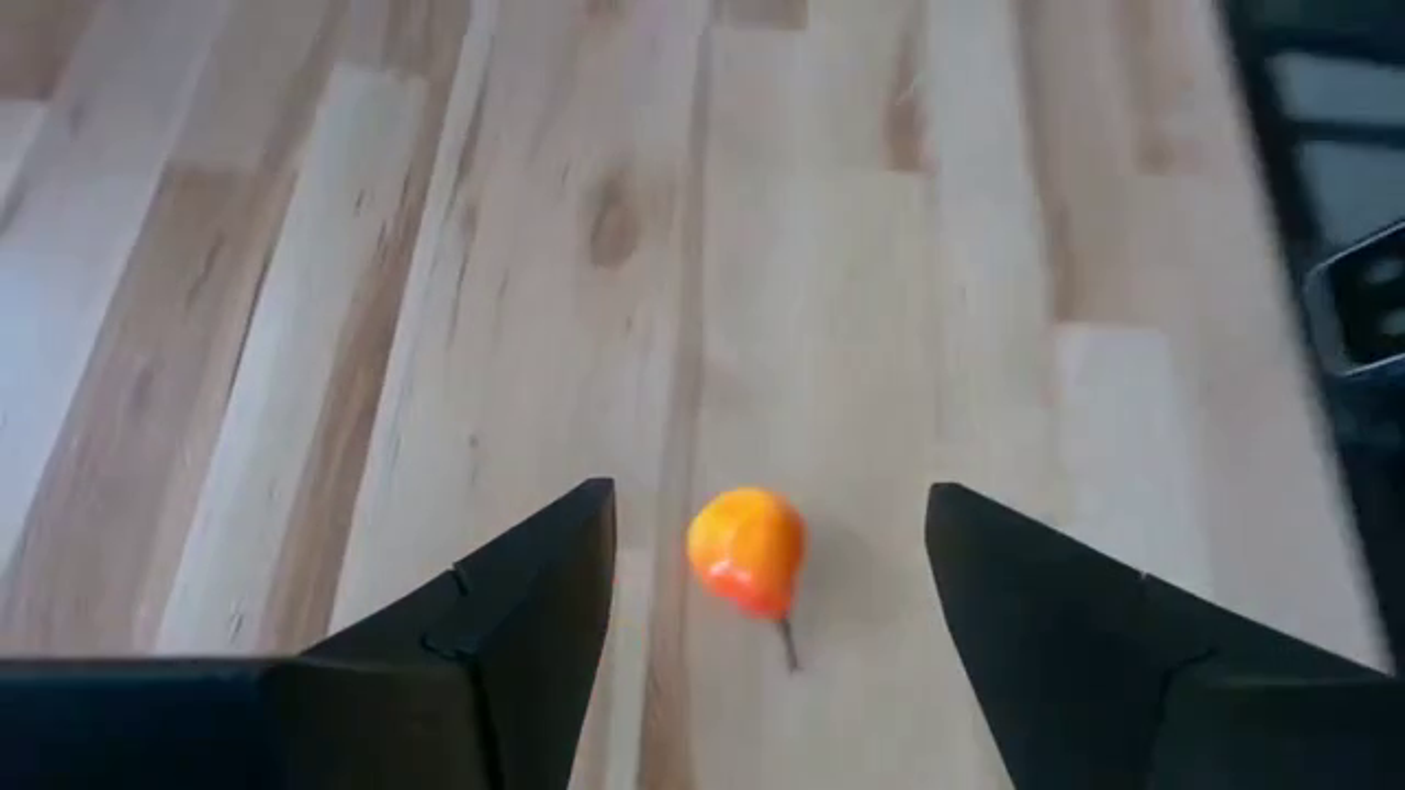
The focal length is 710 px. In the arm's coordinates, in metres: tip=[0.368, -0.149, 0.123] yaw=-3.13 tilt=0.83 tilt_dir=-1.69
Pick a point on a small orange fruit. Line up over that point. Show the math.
Small orange fruit: pixel (747, 549)
Going straight down, the gripper lands at: (691, 633)
Gap right in the picture ≈ 0.011 m
Gap up in the picture ≈ 0.017 m
Picture right, in the arm's axes = (cos(yaw), sin(yaw)) = (cos(-3.13), sin(-3.13)) = (-1.000, -0.012)
Picture up, in the arm's axes = (-sin(yaw), cos(yaw)) = (0.012, -1.000)
Move = gap right · picture right + gap up · picture up = 0.011 · (-1.000, -0.012) + 0.017 · (0.012, -1.000) = (-0.011, -0.017) m
Target = tip + move = (0.368, -0.149) + (-0.011, -0.017) = (0.357, -0.166) m
Distance to move = √((-0.011)² + (-0.017)²) = 0.02025 m
Lined up to begin with (within 0.02 m)? 0.02025 ≥ 0.02, so no
